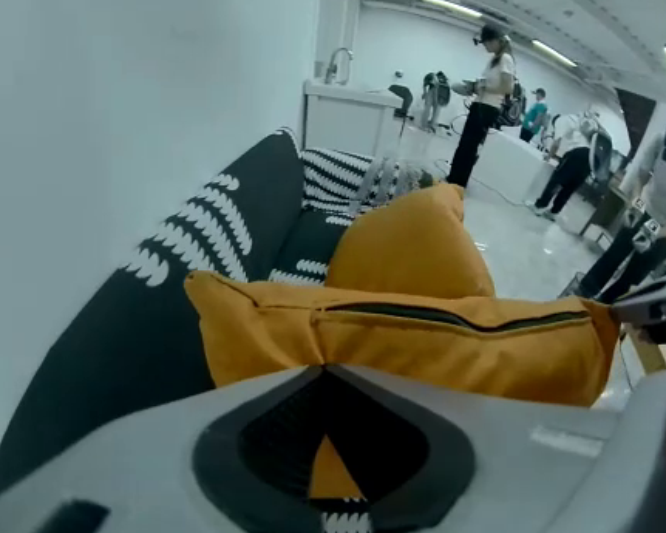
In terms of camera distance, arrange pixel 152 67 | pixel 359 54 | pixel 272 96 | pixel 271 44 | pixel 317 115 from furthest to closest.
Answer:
pixel 359 54 > pixel 317 115 > pixel 272 96 > pixel 271 44 > pixel 152 67

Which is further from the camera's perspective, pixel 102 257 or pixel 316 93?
pixel 316 93

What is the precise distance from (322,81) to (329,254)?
115.2 cm

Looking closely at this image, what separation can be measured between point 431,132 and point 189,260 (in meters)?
4.681

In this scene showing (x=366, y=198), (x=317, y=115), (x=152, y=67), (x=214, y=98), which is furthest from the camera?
(x=317, y=115)

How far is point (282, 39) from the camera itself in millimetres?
577

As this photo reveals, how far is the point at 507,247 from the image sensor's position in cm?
157.1

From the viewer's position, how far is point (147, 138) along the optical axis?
25.3 centimetres

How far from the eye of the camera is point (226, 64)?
37.0cm

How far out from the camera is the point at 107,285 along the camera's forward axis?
0.759 feet

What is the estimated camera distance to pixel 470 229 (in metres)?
1.650

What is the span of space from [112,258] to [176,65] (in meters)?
0.322

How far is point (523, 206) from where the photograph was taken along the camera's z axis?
225.3 centimetres

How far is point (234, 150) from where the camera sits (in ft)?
1.692

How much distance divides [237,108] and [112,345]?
55.8 centimetres

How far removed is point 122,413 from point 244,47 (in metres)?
0.764

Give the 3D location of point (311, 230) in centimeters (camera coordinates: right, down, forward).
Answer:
(-7.6, -12.6, 81.3)

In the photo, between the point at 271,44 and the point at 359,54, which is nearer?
the point at 271,44

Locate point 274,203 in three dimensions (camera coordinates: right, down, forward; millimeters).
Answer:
(-168, -183, 639)

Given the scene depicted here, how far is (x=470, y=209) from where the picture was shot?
1910 mm

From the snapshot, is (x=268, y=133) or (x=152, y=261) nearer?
(x=152, y=261)

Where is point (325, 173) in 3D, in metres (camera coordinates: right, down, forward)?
(-0.027, -0.365, 0.873)

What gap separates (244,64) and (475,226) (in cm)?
185.4
